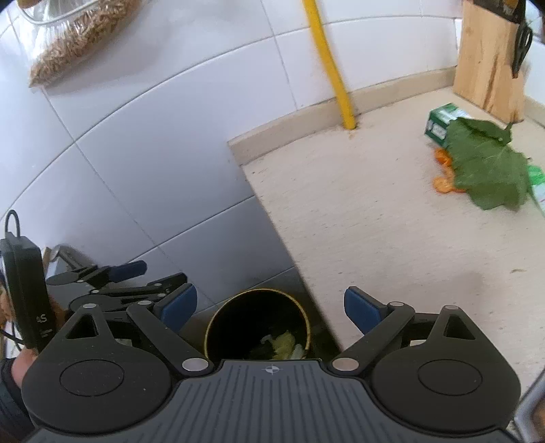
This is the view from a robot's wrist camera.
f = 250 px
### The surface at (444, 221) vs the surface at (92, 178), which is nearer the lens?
the surface at (444, 221)

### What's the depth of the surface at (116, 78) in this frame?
248 millimeters

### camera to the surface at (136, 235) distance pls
412 millimeters

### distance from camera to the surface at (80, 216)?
347 millimeters

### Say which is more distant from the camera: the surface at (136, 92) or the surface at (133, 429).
the surface at (136, 92)

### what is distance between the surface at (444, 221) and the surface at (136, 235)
462 millimeters

